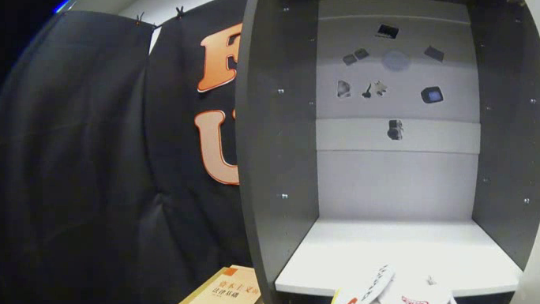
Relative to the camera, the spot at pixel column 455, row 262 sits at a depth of 10.2 in.
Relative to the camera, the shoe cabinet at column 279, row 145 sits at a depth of 14.5 in.
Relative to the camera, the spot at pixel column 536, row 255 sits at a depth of 5.9 in.
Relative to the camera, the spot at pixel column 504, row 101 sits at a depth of 11.4 in.
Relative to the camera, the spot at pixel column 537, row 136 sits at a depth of 7.6 in.
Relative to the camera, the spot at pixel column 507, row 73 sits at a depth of 10.6 in.
